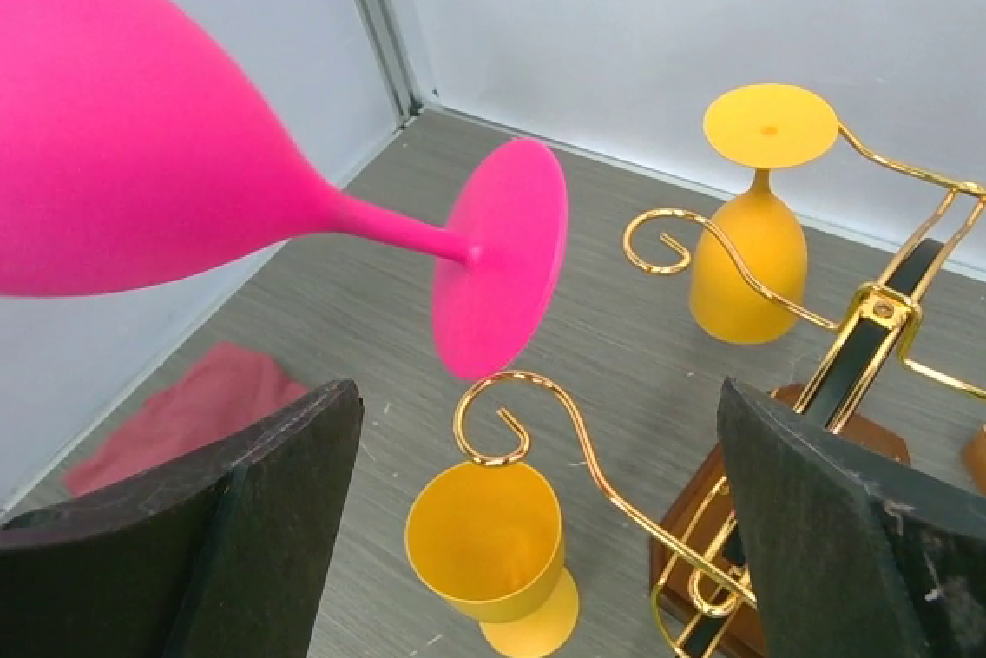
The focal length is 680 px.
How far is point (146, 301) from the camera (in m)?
0.700
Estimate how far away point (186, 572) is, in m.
0.079
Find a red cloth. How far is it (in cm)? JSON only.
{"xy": [236, 386], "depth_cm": 61.2}
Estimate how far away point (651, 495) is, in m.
0.535
